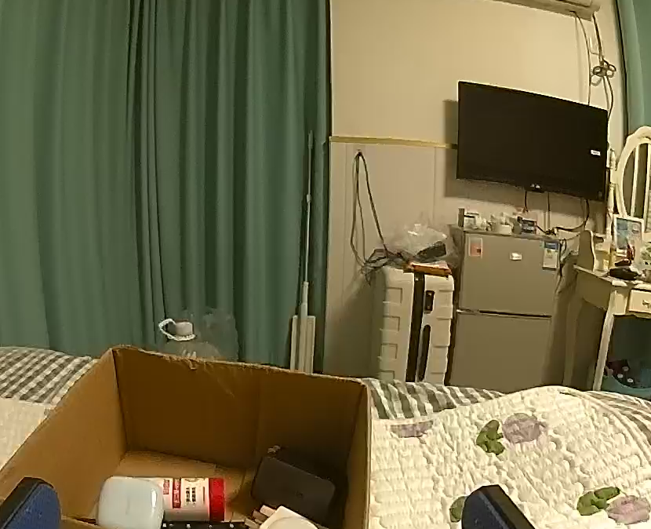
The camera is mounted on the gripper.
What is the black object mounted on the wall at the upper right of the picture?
It is a flat-screen television.
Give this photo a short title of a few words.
Cardboard box in a bedroom
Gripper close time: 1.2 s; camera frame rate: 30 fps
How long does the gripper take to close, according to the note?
The gripper takes 1.2 s to close.
What is the depth value of the small fridge near (503, 307)? Measure in feet. A rough figure will do. Return JSON.
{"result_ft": 6}
At what distance from the camera does the wall TV near (530, 140) appear? Measure in feet. A rough figure will do. Return JSON.
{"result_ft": 6}
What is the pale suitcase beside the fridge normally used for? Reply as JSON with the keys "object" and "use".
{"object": "suitcase", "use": "carrying clothes and belongings when travelling"}
